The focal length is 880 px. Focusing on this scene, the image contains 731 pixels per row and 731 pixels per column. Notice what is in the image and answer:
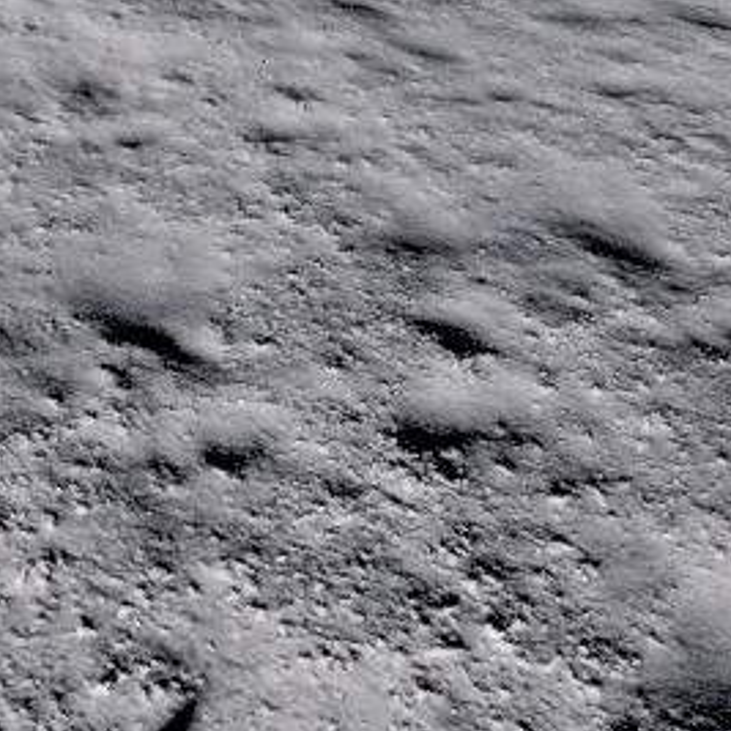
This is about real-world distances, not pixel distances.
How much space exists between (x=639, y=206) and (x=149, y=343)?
4704 millimetres

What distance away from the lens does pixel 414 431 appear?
6.00 m

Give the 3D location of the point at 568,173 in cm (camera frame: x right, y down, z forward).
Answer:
(197, -191, 853)

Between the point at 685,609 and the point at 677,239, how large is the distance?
3736 mm

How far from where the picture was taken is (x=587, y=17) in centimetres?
1144

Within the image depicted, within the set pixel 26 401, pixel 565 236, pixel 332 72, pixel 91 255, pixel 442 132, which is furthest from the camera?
pixel 332 72

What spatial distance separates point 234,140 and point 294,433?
388 centimetres

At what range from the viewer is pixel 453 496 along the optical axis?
5641 mm

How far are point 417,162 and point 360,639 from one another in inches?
197

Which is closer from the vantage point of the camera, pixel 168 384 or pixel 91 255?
pixel 168 384

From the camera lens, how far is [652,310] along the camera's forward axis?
7.11 meters

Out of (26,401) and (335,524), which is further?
(26,401)

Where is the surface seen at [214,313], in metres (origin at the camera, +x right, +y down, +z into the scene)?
(-1.17, -0.43, 6.68)

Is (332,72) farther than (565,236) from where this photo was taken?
Yes

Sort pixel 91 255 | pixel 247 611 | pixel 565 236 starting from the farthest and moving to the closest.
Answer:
1. pixel 565 236
2. pixel 91 255
3. pixel 247 611

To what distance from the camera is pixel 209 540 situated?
207 inches

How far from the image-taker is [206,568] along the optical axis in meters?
5.14

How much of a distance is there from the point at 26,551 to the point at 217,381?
66.8 inches

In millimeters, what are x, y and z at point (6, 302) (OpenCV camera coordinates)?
(-2770, -504, 6586)

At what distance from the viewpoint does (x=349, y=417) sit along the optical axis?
19.8 feet

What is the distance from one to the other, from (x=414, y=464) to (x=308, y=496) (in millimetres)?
740

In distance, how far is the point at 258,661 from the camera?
4785 mm

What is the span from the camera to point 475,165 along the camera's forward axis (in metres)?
8.52
